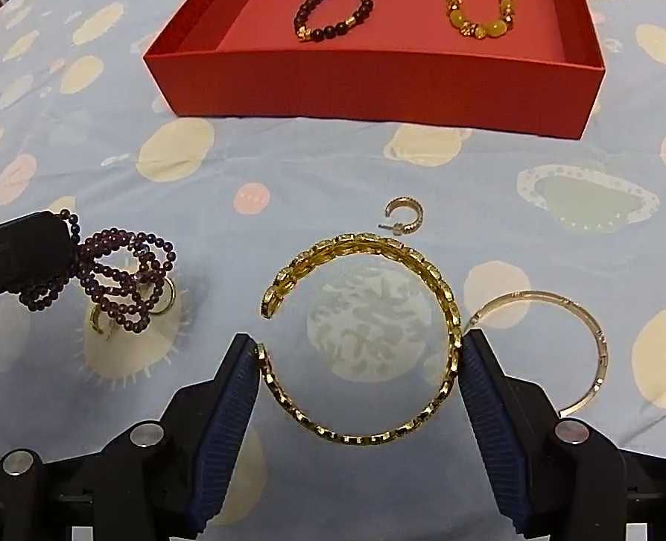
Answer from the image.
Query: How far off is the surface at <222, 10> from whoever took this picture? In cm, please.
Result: 28.5 centimetres
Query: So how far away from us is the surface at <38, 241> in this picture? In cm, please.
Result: 12.0 centimetres
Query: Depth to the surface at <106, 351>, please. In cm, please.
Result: 20.7 centimetres
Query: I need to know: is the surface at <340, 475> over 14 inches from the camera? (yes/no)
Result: no
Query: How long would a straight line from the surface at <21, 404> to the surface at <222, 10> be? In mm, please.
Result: 285 millimetres
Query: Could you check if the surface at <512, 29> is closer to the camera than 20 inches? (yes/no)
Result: yes
